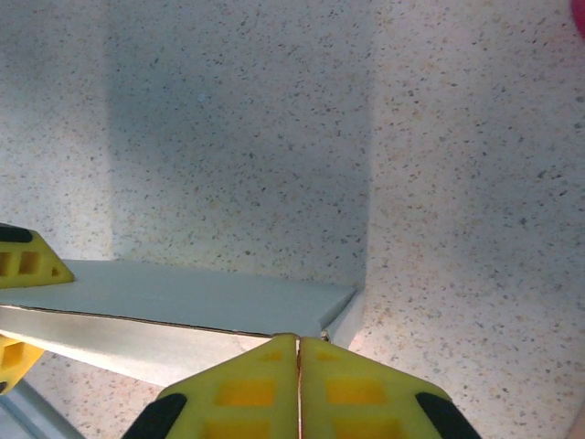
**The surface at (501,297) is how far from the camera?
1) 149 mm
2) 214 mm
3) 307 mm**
2

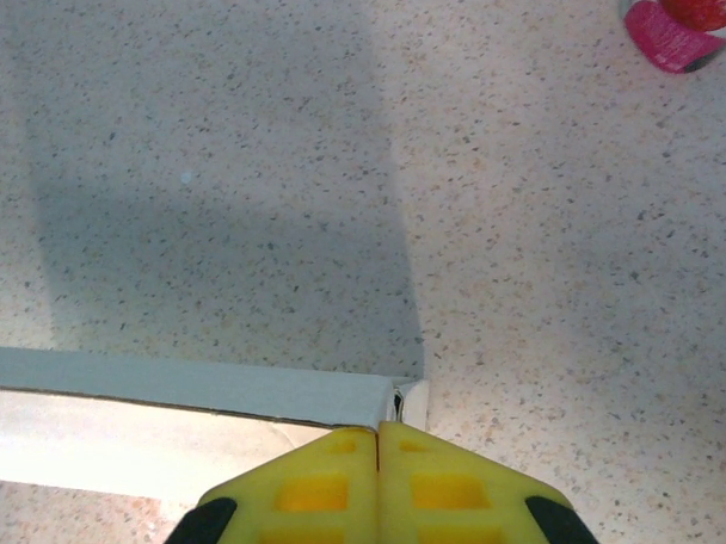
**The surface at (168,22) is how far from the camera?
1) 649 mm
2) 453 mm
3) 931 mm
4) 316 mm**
4

